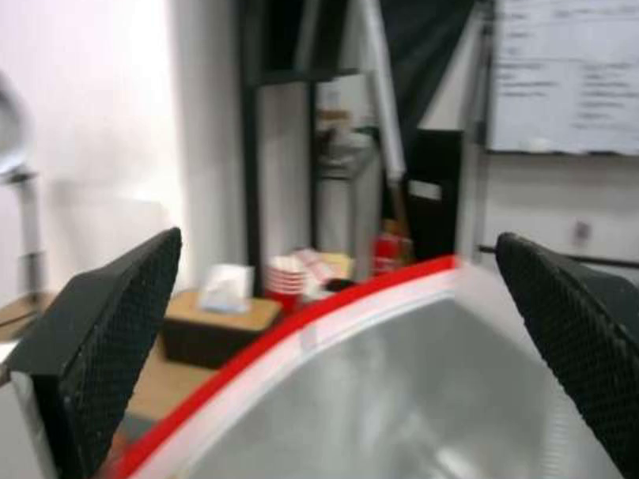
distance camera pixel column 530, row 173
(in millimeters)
2424 millimeters
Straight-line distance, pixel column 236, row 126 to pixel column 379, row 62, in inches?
17.0 inches
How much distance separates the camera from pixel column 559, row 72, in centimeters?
200.9 centimeters
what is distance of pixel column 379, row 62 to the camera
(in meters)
1.050 meters
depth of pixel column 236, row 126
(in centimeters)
88.0 centimeters
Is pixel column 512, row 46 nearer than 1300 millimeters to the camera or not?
No
